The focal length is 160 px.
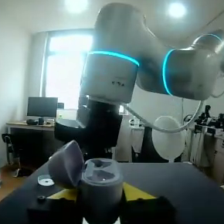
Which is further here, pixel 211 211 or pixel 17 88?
pixel 17 88

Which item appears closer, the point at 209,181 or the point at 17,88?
the point at 209,181

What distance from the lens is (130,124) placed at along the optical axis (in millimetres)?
2495

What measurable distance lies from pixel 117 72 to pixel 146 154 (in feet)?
4.463

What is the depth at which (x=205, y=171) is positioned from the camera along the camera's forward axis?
188.5cm

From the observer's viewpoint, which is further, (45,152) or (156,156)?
(45,152)

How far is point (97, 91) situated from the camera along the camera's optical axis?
262 mm

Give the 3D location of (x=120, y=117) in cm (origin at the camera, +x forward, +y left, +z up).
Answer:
(29.8, -1.5, -1.1)

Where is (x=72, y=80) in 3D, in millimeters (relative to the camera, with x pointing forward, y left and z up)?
(2937, 735, 605)

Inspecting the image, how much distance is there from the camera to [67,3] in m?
1.925

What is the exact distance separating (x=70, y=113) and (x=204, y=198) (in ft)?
7.875

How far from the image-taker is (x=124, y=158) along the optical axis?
2.681 meters

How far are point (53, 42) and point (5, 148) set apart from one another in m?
2.191

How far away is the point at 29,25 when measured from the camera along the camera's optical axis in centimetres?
246.0

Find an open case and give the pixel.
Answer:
[100, 182]

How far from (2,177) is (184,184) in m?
2.301

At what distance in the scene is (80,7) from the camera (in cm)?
207.6

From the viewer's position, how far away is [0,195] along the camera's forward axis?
133.7 centimetres
